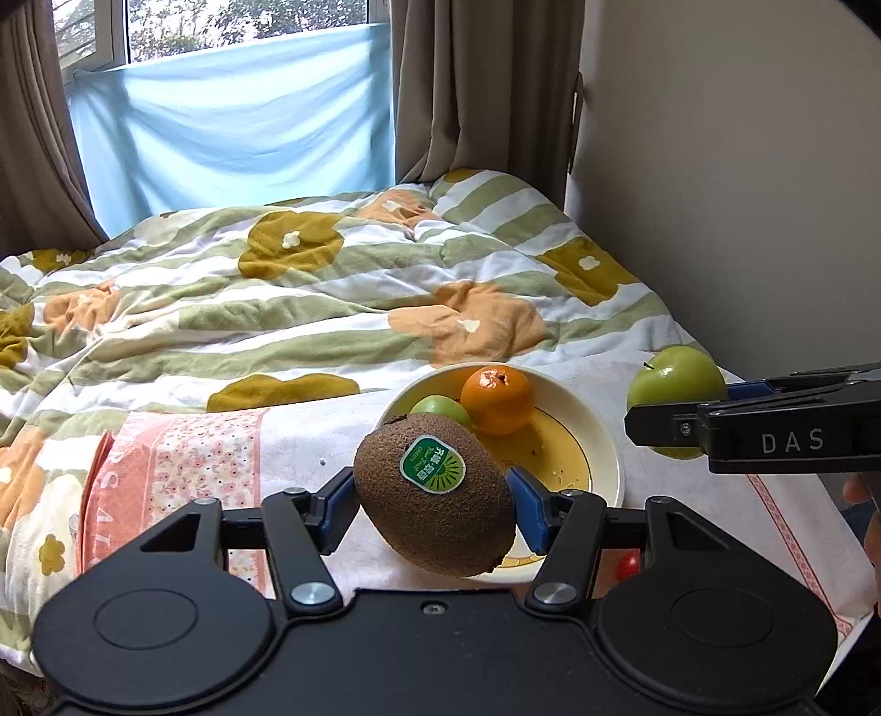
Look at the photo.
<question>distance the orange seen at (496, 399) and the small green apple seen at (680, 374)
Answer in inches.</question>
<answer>6.8 in.</answer>
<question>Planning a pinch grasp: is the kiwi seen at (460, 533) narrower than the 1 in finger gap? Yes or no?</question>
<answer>No.</answer>
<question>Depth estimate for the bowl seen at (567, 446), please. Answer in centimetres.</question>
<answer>34.0 cm.</answer>
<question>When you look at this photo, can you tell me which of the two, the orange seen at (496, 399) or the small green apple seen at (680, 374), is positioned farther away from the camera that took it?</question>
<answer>The orange.</answer>
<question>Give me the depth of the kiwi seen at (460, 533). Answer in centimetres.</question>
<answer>12.0 cm.</answer>
